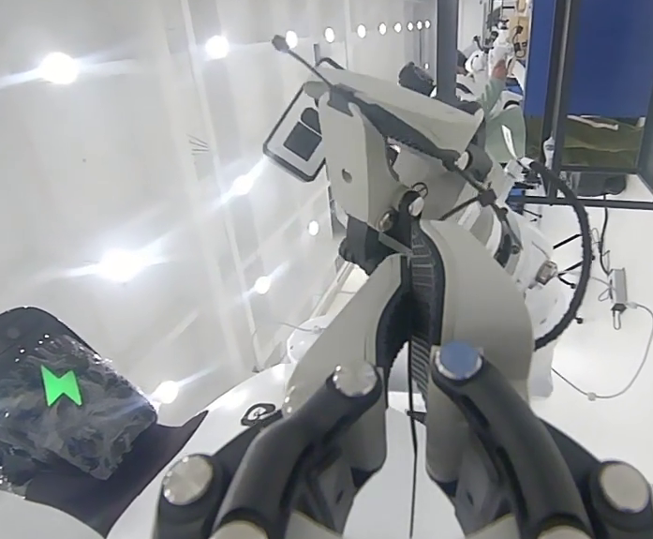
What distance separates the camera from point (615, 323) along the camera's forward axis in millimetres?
2755

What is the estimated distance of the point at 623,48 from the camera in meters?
1.39

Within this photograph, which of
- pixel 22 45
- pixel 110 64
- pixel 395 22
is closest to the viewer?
pixel 22 45

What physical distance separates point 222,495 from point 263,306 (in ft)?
19.24

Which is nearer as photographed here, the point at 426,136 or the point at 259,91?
the point at 426,136

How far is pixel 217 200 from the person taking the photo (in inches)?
201.43

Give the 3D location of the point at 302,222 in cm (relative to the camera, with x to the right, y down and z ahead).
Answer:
(-27.6, -66.5, 642.3)

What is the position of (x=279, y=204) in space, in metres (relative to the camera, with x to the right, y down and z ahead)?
(-0.551, -0.850, 5.980)

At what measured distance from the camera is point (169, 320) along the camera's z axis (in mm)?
4779

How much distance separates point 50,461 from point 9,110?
3.97 meters

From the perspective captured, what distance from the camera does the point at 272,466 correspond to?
72mm

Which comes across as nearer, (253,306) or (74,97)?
(74,97)

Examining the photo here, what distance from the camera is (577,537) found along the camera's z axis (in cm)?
5.6

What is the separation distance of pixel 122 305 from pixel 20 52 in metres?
2.20

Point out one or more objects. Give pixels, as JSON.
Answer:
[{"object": "strand", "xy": [414, 468]}]

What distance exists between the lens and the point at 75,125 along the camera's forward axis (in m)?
3.95

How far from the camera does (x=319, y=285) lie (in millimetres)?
6777

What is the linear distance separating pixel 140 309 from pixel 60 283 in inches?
30.31
